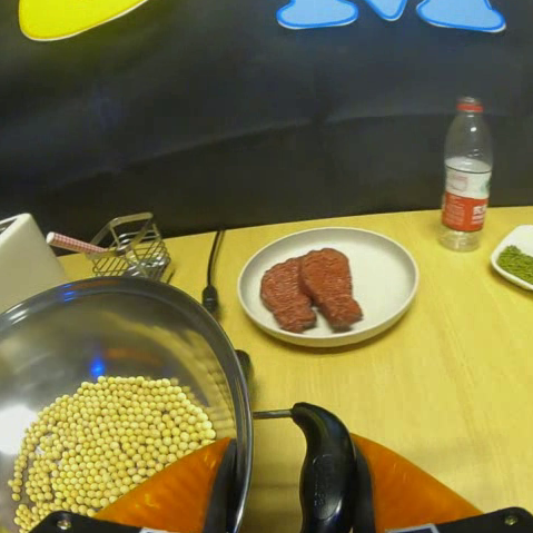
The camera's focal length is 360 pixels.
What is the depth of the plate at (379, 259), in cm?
40.4
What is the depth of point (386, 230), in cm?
49.8
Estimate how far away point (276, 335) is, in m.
0.349
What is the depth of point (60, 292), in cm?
22.8
